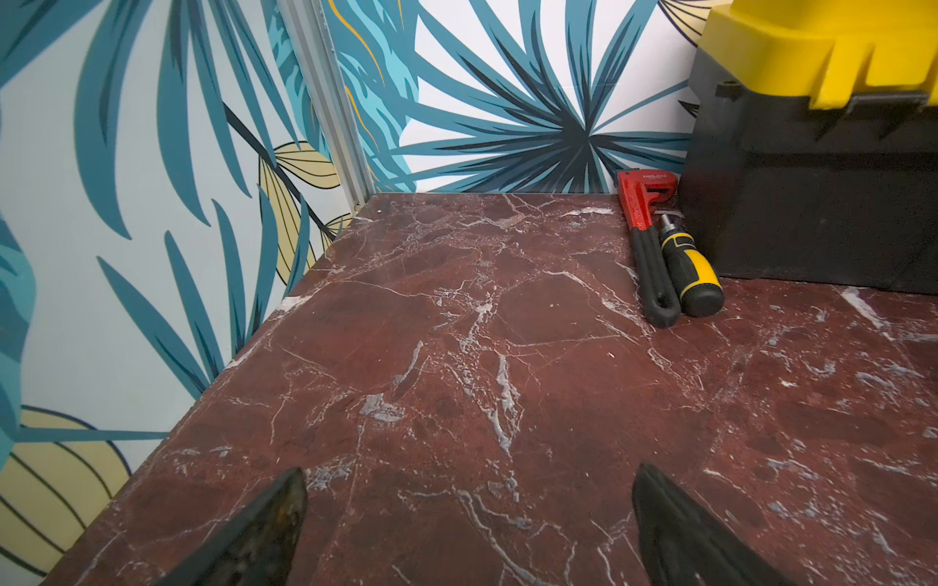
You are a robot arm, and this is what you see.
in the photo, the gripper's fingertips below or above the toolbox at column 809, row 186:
below
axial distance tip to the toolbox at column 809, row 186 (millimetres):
154
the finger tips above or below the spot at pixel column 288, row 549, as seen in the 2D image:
above
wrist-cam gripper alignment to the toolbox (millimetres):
right 219 / up 50
